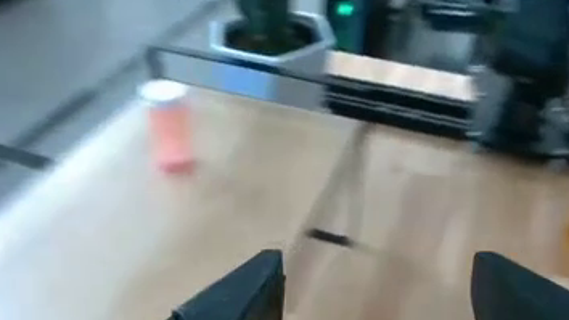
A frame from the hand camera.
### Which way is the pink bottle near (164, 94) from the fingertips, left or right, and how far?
Looks like 13.1 centimeters left.

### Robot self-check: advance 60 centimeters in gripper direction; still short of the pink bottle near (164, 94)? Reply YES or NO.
NO

